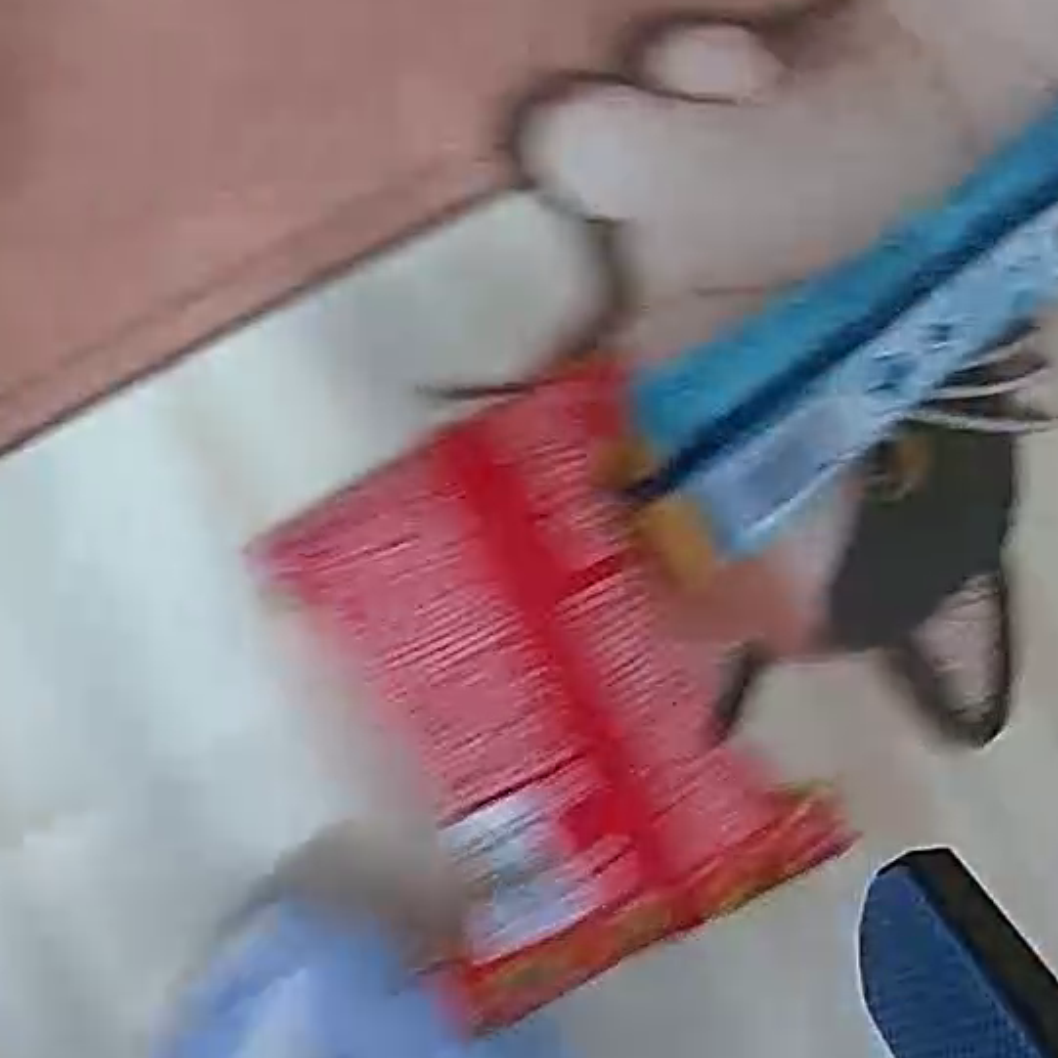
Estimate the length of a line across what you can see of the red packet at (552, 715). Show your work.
Actual size ≈ 9.9 cm
Opposite edges: (419, 448), (662, 935)
Size in the image = sqrt((662 - 419)^2 + (935 - 448)^2) = 544 px
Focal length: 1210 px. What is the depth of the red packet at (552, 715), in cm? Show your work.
Distance = focal length * actual size / size in the image = 1210 * 9.9 / 544 = 22.0 cm
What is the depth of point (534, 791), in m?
0.203
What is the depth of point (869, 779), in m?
0.230
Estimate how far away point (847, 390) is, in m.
0.216
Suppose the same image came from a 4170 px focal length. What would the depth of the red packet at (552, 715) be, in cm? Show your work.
Distance = focal length * actual size / size in the image = 4170 * 9.9 / 544 = 75.9 cm
